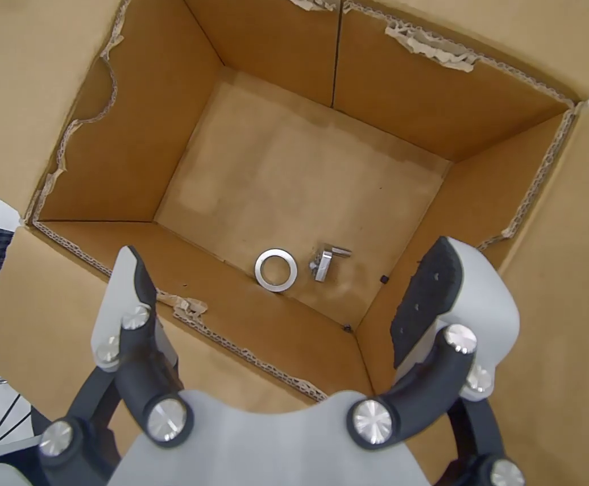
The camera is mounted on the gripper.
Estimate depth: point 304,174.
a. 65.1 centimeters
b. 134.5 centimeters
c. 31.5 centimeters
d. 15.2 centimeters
c

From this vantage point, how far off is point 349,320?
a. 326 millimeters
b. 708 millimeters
a

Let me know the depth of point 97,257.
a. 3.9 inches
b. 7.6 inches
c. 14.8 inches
b

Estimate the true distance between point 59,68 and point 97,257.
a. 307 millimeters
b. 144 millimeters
b

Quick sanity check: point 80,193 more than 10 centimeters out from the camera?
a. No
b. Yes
b

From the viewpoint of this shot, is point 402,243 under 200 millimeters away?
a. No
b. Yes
a

